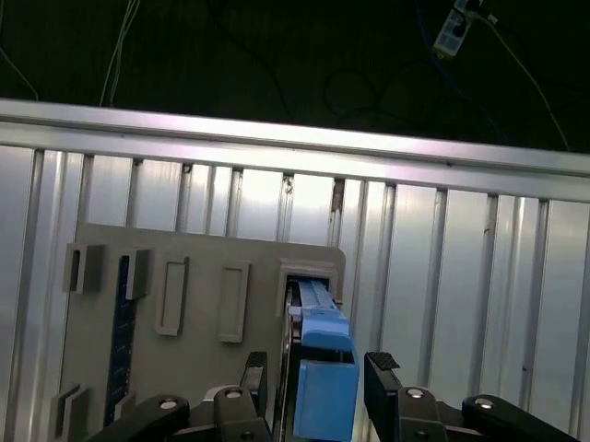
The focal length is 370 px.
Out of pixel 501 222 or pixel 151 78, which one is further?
pixel 151 78

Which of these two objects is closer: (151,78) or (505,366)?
(505,366)

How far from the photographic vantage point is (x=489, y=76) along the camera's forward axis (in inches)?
43.86

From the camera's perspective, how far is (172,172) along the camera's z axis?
288mm

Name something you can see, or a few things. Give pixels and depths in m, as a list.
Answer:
- grey fixture tray (194, 267): 0.275 m
- disk (323, 405): 0.124 m

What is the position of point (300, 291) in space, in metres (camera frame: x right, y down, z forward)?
(0.004, 0.038, 0.215)

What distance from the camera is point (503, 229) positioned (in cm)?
28.4

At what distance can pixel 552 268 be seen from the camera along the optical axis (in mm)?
282

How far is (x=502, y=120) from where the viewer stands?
111.5 centimetres

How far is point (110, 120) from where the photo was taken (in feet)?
0.941

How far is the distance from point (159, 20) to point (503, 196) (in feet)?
4.001

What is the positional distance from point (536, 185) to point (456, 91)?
38.24 inches

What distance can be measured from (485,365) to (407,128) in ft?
3.131

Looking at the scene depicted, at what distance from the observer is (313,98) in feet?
3.695

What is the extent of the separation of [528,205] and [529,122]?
1.040 meters

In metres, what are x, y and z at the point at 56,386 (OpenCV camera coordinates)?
(-0.187, 0.127, 0.286)

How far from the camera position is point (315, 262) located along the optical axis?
270 millimetres
